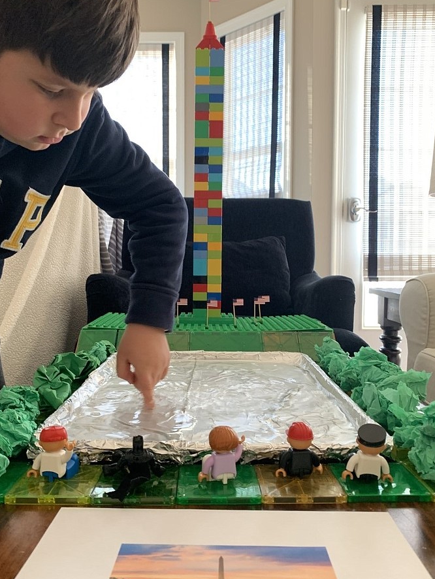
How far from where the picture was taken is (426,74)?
315cm

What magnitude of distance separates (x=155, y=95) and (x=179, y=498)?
141 inches

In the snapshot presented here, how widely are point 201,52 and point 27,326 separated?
77cm

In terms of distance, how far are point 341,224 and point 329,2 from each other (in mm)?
1170

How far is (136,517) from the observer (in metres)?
0.49

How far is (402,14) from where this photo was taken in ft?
10.2

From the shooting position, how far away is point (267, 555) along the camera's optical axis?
1.41 ft

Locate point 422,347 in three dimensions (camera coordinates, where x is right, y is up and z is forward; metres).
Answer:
(0.59, -0.17, 1.64)

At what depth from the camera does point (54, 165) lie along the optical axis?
0.76 metres

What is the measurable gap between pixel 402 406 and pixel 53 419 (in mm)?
434

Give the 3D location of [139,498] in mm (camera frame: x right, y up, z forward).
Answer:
(-73, -194, 523)

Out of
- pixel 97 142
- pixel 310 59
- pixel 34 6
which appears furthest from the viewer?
pixel 310 59

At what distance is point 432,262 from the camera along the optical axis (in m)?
3.24

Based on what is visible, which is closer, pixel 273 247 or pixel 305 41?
pixel 273 247

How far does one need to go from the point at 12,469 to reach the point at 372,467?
37 cm

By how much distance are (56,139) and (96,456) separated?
332 millimetres

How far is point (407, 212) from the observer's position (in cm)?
321

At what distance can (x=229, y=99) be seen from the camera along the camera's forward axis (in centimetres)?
359

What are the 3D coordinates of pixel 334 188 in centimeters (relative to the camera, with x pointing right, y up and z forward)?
(64, 56, 314)

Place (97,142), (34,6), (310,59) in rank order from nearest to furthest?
1. (34,6)
2. (97,142)
3. (310,59)

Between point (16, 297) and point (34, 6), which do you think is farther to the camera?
point (16, 297)

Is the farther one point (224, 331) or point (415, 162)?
point (415, 162)

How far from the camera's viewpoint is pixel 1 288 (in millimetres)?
1265
